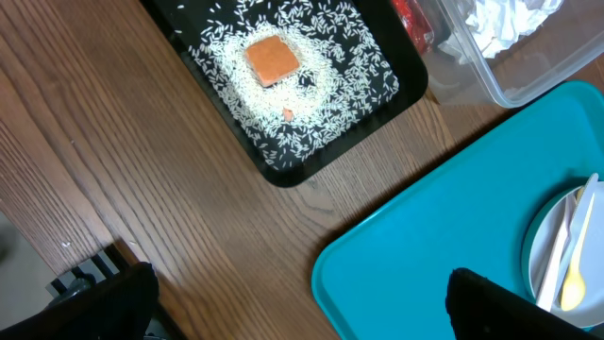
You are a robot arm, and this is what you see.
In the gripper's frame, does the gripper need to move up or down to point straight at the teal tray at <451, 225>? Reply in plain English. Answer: To aim directly at the teal tray at <451, 225>, the end effector must shift, in its own frame, down.
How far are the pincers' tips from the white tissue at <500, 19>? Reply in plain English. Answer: Measured from the fingertips, the white tissue at <500, 19> is 0.332 meters away.
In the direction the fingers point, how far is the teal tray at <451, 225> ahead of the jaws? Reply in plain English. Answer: Depth-wise, along the approach, the teal tray at <451, 225> lies in front of the fingers by 0.224 meters.
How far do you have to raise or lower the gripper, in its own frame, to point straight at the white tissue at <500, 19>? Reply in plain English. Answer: The up/down move of the end effector in its own frame that lines it up with the white tissue at <500, 19> is 0.075 meters up.
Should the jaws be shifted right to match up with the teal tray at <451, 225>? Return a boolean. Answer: True
